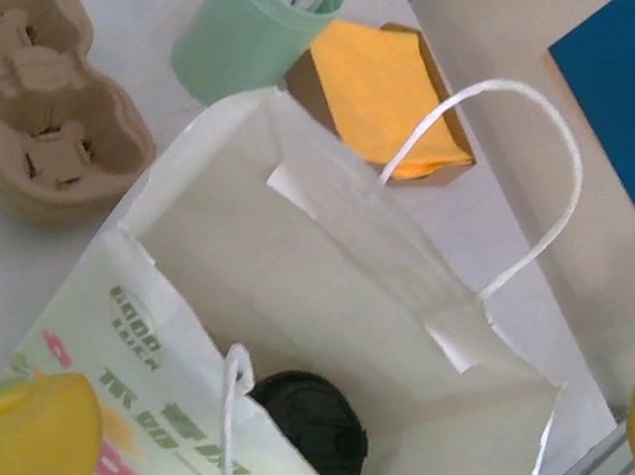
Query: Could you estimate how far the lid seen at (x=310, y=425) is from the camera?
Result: roughly 351 mm
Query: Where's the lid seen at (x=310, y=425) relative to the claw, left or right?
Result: left
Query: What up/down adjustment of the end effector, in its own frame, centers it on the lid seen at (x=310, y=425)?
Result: 210 mm down
